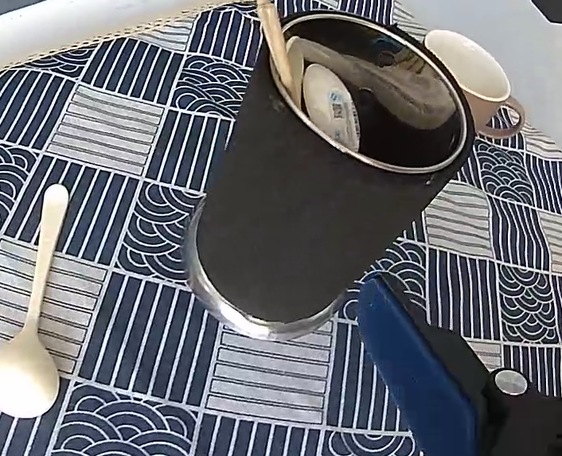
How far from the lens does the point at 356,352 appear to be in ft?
1.05

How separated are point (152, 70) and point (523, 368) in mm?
400

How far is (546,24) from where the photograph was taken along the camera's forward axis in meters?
0.67

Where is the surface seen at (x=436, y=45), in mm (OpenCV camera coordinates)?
(161, -168, 443)

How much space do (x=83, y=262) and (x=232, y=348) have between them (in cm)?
10.7

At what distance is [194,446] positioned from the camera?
25.6 cm

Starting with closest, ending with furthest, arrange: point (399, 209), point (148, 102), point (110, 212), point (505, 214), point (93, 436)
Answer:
point (399, 209) → point (93, 436) → point (110, 212) → point (148, 102) → point (505, 214)

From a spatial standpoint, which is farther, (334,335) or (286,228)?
(334,335)

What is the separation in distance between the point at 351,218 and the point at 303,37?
0.09m

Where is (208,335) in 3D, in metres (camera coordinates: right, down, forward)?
(-0.042, 0.066, 0.294)

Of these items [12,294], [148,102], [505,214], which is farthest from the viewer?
[505,214]

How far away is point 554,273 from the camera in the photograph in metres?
0.42

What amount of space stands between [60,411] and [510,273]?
36.2cm

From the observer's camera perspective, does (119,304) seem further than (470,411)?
Yes

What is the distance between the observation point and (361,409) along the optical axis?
30.1 centimetres

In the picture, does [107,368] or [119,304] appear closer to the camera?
[107,368]

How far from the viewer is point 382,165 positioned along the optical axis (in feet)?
0.59

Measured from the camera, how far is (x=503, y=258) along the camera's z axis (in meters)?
0.41

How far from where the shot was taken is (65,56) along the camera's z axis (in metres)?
0.36

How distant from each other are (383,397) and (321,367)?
4.9 cm

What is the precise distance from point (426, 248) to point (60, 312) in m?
0.27

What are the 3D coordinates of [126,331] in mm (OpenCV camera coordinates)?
(-88, 63, 277)

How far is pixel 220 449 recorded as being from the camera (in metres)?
0.26
